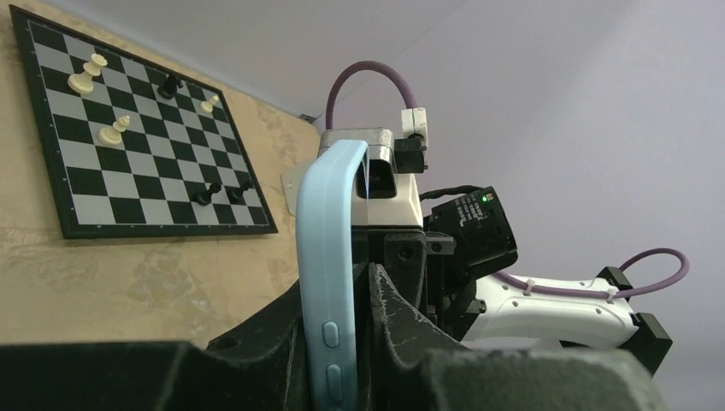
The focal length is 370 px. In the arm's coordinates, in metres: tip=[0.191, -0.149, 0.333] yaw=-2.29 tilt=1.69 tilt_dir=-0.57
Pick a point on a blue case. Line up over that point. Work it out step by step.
Blue case: at (326, 193)
Where the gripper would land: below the image
Gap right in the image ≈ -0.049 m
Gap up in the image ≈ -0.036 m, ignoring height (the point only appears above the landing spot because of the viewpoint)
Image right, in the arm's axes = (cos(yaw), sin(yaw)) = (cos(-2.29), sin(-2.29)) = (-0.659, -0.752)
Image up, in the arm's axes = (-sin(yaw), cos(yaw)) = (0.752, -0.659)
Move = gap right × image right + gap up × image up = -0.049 × (-0.659, -0.752) + (-0.036) × (0.752, -0.659) = (0.005, 0.061) m
Target = tip + move = (0.191, -0.149) + (0.005, 0.061) = (0.196, -0.088) m
Distance to move = √(0.005² + 0.061²) = 0.061 m
Lined up already (within 0.02 m)? 0.061 ≥ 0.02, so no
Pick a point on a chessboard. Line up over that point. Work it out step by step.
Chessboard: at (126, 186)
Where the gripper would land: below the image
Gap right in the image ≈ -0.072 m
Gap up in the image ≈ 0.266 m
Image right, in the arm's axes = (cos(yaw), sin(yaw)) = (cos(-2.29), sin(-2.29)) = (-0.659, -0.752)
Image up, in the arm's axes = (-sin(yaw), cos(yaw)) = (0.752, -0.659)
Move = gap right × image right + gap up × image up = -0.072 × (-0.659, -0.752) + 0.266 × (0.752, -0.659) = (0.247, -0.121) m
Target = tip + move = (0.191, -0.149) + (0.247, -0.121) = (0.438, -0.270) m
Distance to move = √(0.247² + (-0.121)²) = 0.275 m
Lined up already (within 0.02 m)? 0.275 ≥ 0.02, so no
